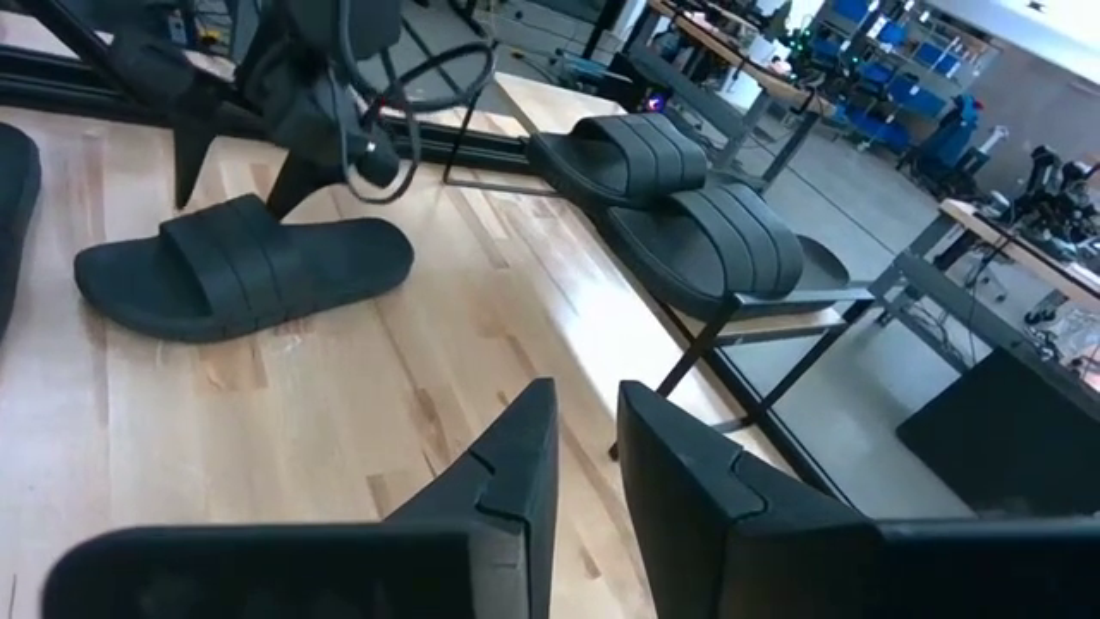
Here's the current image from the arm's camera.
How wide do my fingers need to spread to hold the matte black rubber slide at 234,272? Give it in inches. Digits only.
3.7
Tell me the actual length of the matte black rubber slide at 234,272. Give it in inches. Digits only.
8.9
